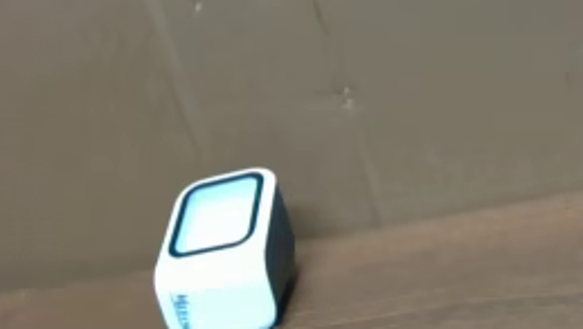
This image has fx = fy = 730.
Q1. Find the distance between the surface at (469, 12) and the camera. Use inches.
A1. ~23.1 in

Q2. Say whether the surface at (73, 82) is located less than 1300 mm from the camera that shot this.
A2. yes

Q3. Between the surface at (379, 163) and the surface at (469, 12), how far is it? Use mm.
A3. ~150 mm

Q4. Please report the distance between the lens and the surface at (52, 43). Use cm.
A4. ~70.6 cm

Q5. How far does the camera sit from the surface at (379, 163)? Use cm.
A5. ~65.4 cm

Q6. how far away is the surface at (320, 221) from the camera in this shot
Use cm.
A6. ~69.3 cm

